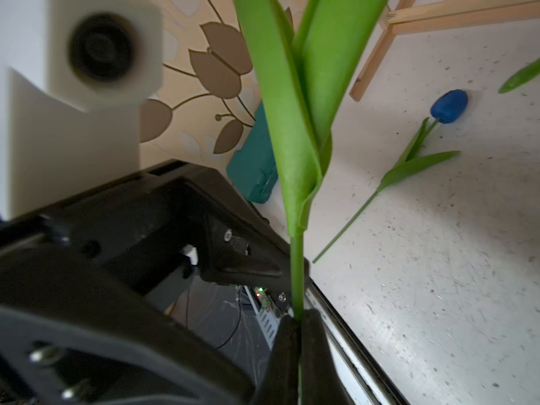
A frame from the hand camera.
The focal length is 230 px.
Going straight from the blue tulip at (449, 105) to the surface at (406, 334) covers 10.7 inches.
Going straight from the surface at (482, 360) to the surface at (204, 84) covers 26.6 inches.
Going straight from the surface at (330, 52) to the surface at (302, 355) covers 3.4 inches.
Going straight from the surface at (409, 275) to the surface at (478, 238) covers 3.3 inches.
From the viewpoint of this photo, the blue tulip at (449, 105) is 10.4 inches away.
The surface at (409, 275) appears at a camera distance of 10.7 inches.
